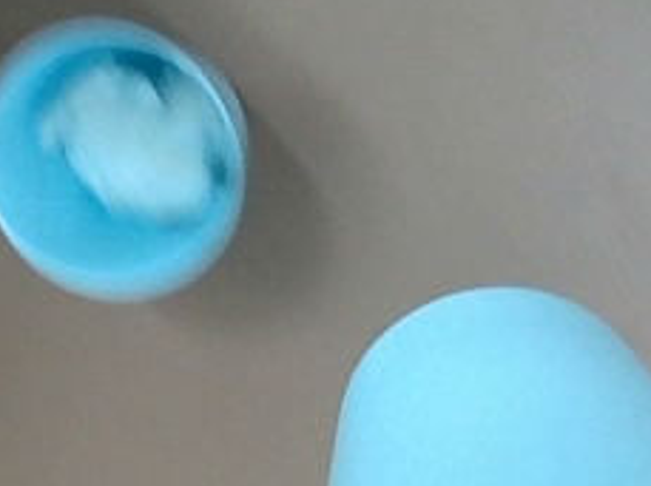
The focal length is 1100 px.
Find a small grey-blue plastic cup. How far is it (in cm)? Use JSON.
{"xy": [103, 257], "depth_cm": 35.2}
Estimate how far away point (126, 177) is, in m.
0.370
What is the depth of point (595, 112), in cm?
39.5
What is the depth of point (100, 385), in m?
0.429
